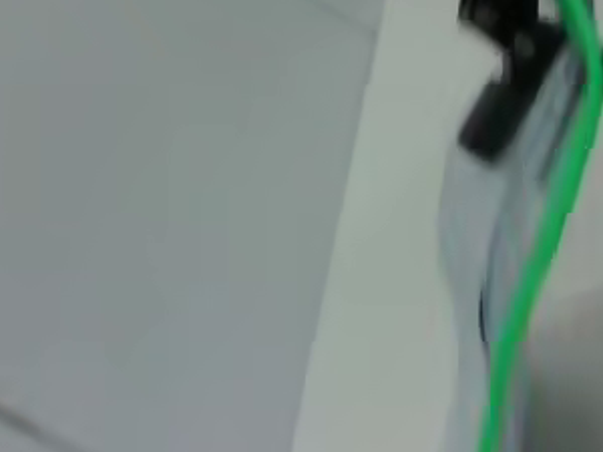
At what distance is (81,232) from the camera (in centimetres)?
56.0

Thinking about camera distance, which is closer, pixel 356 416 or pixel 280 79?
pixel 356 416

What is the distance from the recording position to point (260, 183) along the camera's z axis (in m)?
0.657

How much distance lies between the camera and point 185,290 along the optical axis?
0.578m

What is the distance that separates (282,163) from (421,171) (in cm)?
9.0

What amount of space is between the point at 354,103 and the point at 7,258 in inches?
11.61

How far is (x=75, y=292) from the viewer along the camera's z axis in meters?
0.536

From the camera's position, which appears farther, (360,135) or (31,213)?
(360,135)

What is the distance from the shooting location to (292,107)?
2.346 ft

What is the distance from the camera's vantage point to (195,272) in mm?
589

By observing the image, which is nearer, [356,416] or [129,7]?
[356,416]

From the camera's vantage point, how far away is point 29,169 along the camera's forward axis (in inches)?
22.16

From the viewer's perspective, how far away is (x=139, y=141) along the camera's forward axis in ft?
2.036

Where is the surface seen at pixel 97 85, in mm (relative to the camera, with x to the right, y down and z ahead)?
(-105, -73, 625)

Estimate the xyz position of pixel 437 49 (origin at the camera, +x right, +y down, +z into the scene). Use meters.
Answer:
(0.076, -0.100, 0.700)

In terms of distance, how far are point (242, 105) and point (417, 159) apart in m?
0.111

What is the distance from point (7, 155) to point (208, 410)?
15.0 centimetres

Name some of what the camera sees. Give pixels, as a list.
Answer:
- green strip (521, 304)
